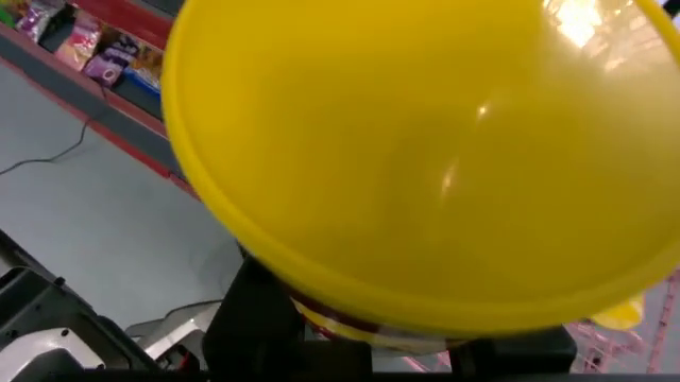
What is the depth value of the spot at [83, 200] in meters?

1.33 m

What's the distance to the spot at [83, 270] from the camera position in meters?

1.23 m

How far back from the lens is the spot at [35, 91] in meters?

1.50 m

